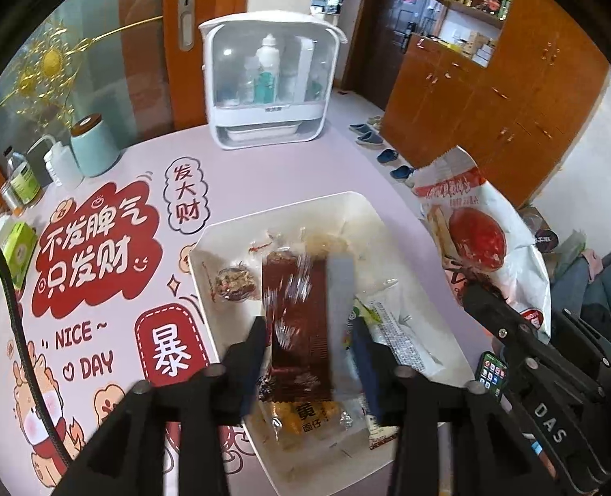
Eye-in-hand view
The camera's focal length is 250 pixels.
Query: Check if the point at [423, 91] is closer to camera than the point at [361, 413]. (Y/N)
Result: N
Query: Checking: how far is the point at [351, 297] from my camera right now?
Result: about 12.2cm
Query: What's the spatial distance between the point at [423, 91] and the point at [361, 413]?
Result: about 202.6cm
